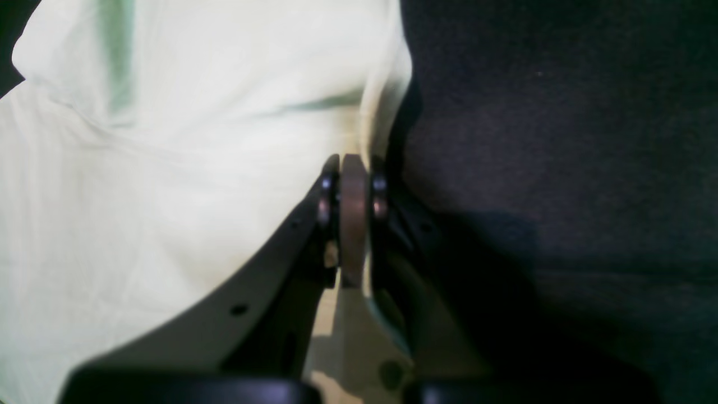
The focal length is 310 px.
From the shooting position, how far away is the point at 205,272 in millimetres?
151

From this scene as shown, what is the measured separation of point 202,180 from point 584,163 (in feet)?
0.519

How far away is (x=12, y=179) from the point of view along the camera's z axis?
188 mm

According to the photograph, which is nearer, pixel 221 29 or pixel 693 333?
pixel 693 333

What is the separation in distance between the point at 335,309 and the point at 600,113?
0.394ft

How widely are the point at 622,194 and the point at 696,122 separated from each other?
0.102 ft

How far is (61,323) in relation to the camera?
0.180 meters

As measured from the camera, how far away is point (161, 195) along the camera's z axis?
157mm

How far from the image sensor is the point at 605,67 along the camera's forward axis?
10.4 centimetres

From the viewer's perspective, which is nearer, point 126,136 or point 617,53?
point 617,53

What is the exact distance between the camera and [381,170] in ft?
0.336

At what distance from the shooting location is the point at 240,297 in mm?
61

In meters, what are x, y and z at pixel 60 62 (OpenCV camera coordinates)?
(-0.153, -0.071, 0.154)

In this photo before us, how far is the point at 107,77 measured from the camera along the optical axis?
0.493 ft

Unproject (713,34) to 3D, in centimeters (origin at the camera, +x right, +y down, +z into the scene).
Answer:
(11.3, -5.4, 9.6)

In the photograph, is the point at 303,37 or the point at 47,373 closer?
the point at 303,37

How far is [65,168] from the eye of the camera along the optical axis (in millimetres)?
174

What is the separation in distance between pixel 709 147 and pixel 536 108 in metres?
0.054

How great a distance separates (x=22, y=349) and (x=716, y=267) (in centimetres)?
35.2

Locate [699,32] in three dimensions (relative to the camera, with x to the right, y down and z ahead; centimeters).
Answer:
(11.0, -5.5, 9.6)

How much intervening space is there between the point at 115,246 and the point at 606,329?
228 mm
